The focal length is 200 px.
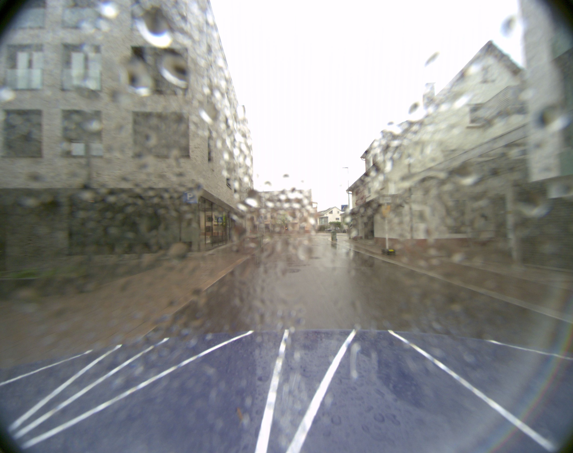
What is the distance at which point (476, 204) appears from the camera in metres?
10.3

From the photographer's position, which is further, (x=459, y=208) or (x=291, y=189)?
(x=291, y=189)

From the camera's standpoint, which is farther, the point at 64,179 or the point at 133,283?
the point at 64,179

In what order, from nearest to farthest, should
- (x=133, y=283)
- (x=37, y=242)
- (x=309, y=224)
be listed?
(x=133, y=283) → (x=37, y=242) → (x=309, y=224)

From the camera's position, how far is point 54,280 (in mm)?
4759

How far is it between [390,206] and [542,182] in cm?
752

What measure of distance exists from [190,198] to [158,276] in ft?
15.4

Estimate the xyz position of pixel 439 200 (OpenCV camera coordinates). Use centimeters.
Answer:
(787, -144, 1043)

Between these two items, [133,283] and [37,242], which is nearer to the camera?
[133,283]

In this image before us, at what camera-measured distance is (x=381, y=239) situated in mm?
14163

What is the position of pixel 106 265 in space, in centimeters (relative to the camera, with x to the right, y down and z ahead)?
(-1021, 208, 1133)

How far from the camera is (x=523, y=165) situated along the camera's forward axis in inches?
309

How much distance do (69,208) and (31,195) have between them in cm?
154

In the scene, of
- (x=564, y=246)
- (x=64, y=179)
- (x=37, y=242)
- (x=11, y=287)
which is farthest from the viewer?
(x=37, y=242)

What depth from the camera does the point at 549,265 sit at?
780cm

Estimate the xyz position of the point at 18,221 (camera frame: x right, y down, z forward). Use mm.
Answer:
(-15535, -400, 11590)

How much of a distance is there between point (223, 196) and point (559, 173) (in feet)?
49.7

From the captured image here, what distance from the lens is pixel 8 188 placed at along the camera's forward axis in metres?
9.67

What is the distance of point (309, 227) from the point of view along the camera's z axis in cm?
5288

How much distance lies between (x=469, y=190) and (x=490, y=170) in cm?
213

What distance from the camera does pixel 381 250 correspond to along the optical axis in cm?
1294

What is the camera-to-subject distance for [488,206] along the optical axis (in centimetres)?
1026

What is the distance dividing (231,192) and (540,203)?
18.0m
